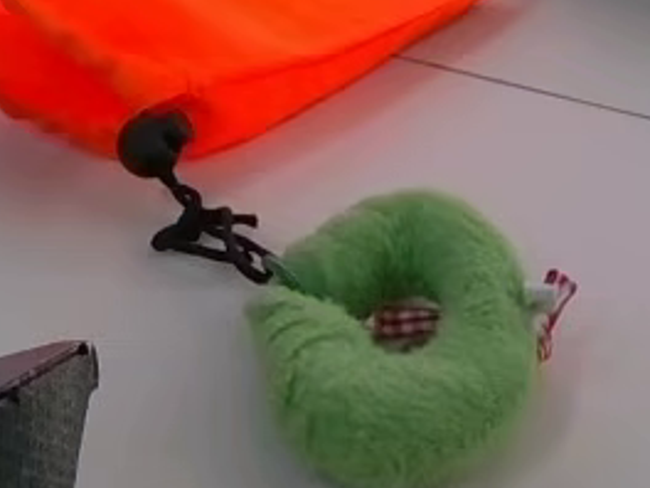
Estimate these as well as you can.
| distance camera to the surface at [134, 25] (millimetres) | 269 |
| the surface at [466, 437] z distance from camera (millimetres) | 172 |
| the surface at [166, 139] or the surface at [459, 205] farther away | surface at [166, 139] |
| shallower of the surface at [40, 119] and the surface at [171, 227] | surface at [171, 227] |
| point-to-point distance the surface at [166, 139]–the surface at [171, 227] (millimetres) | 27 |
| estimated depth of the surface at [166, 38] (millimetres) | 272 |
